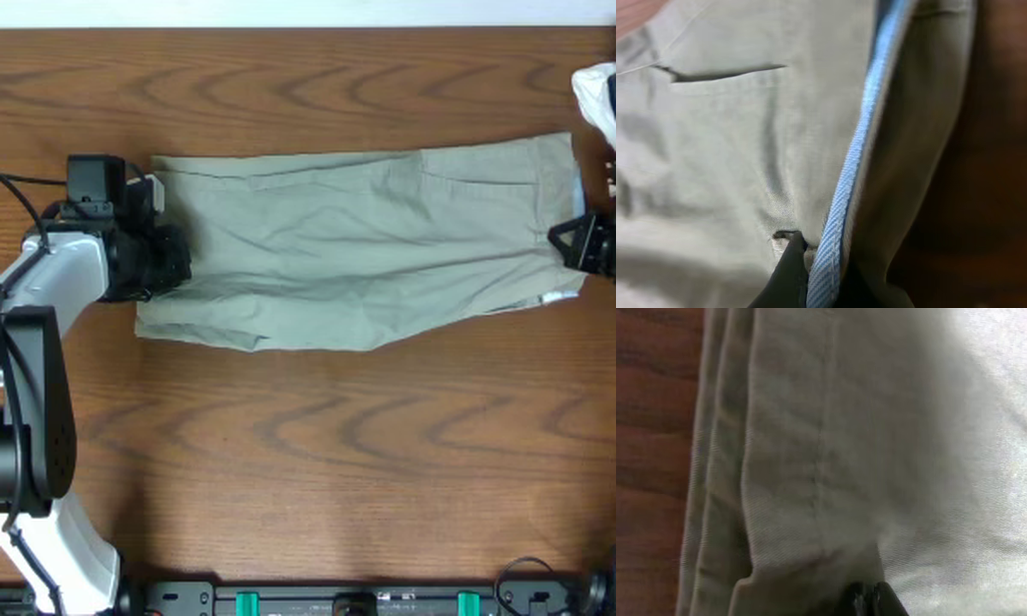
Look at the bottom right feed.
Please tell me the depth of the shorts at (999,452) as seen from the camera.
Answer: 4.5 inches.
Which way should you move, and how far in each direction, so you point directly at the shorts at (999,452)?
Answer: Right by 1.8 inches, up by 1.2 inches.
